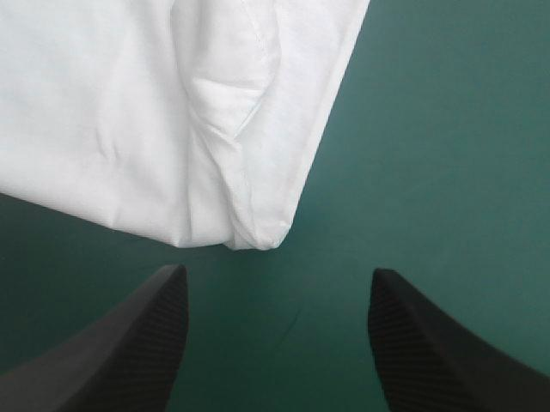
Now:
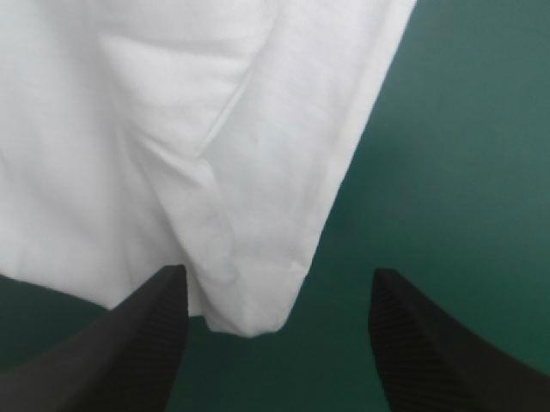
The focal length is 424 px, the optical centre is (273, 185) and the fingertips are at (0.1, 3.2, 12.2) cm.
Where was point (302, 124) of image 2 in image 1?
[286, 138]
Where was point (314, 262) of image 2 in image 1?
[294, 219]
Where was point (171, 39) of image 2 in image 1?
[227, 80]
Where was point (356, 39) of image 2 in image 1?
[314, 93]
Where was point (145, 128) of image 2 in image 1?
[211, 120]
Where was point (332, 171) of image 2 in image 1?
[303, 164]
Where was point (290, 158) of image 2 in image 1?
[279, 157]
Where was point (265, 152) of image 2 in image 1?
[266, 154]
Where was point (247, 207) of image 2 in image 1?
[256, 187]
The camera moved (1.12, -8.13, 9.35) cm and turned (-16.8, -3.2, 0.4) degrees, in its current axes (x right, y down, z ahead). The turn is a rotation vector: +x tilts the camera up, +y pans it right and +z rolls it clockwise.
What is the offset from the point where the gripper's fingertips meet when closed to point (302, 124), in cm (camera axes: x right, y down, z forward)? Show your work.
In image 1: (286, 138)
Lens distortion: small
With the camera's turn undone = (286, 138) rotated by (16.8, 3.2, -0.4) degrees = (311, 3)
Disparity in y = 3 − 124 = -121 px
Pixels from centre = 3 − 185 = -182 px
Depth = (focal length × move down − pixels from centre × move ahead) ÷ disparity = (424 × (-8.13) − (-182) × 9.35) ÷ (-121) = (-3447.12 − (-1701.7)) ÷ (-121) = -1745.42 ÷ (-121) = 14.4 cm
Right of the camera = (x − centre x) × depth ÷ focal length = (302 − 273) × 14.4 ÷ 424 = 1.0 cm
Down from the camera = (y − centre y) × depth ÷ focal length = (124 − 185) × 14.4 ÷ 424 = -2.1 cm
From the fingertips = (right, down, depth) − fingertips = (1.0, -2.1, 14.4) − (0.1, 3.2, 12.2) = (0.9, -5.3, 2.2) cm
Between the fingers? no
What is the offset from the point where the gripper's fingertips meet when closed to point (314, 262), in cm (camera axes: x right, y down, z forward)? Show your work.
In image 1: (294, 219)
Lens distortion: small
With the camera's turn undone = (294, 219) rotated by (16.8, 3.2, -0.4) degrees = (318, 93)
Disparity in y = 93 − 262 = -169 px
Pixels from centre = 93 − 185 = -92 px
Depth = (focal length × move down − pixels from centre × move ahead) ÷ disparity = (424 × (-8.13) − (-92) × 9.35) ÷ (-169) = (-3447.12 − (-860.2)) ÷ (-169) = -2586.92 ÷ (-169) = 15.3 cm
Right of the camera = (x − centre x) × depth ÷ focal length = (314 − 273) × 15.3 ÷ 424 = 1.5 cm
Down from the camera = (y − centre y) × depth ÷ focal length = (262 − 185) × 15.3 ÷ 424 = 2.8 cm
From the fingertips = (right, down, depth) − fingertips = (1.5, 2.8, 15.3) − (0.1, 3.2, 12.2) = (1.4, -0.4, 3.1) cm
Between the fingers? no
